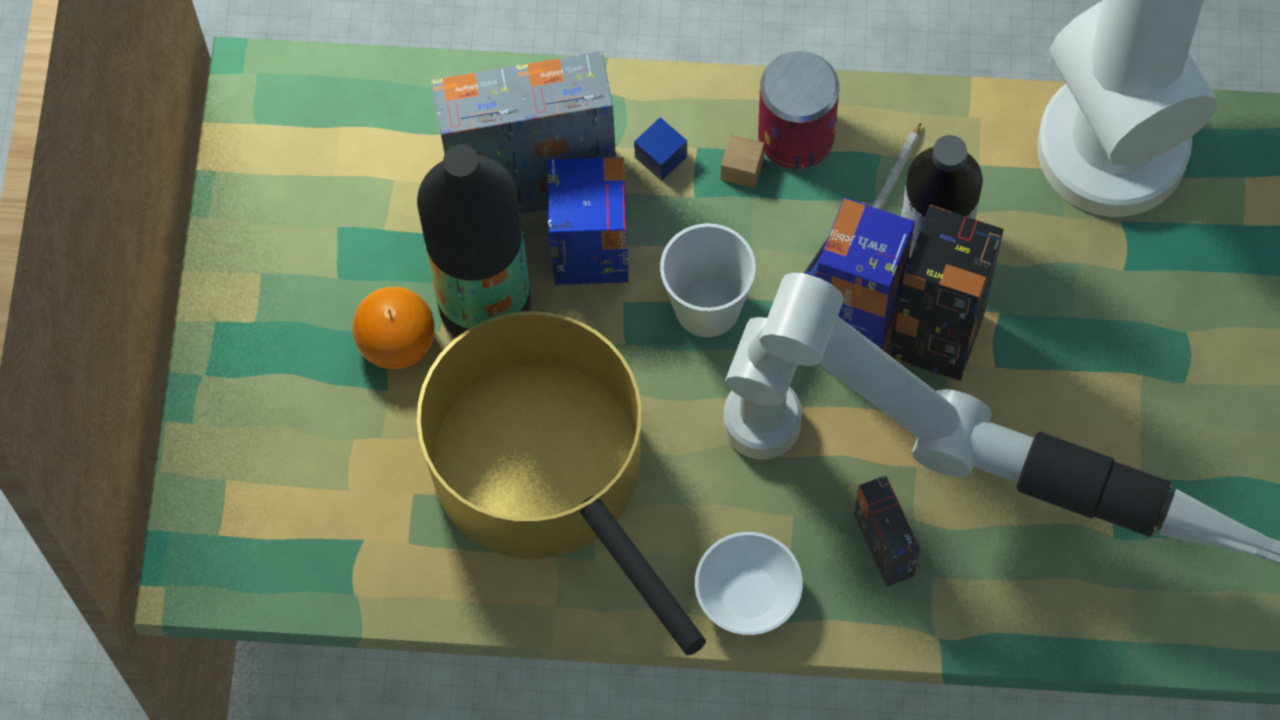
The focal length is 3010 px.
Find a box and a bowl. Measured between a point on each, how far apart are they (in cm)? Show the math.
Box: at (588, 220), depth ≈ 274.1 cm
Bowl: at (748, 583), depth ≈ 273.3 cm
Offset in the image plane ≈ 36.0 cm
Depth offset = 274.1 - 273.3 = 0.8 cm
Straight-line distance = sqrt(offset in the image plane^2 + depth offset^2) = sqrt(36.0^2 + 0.8^2) = 36.0 cm
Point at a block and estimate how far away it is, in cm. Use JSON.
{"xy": [742, 161], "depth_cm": 285.7}
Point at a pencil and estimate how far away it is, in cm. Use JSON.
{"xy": [896, 168], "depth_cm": 287.9}
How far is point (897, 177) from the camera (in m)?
2.88
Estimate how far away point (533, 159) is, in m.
2.77
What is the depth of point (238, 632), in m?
2.73
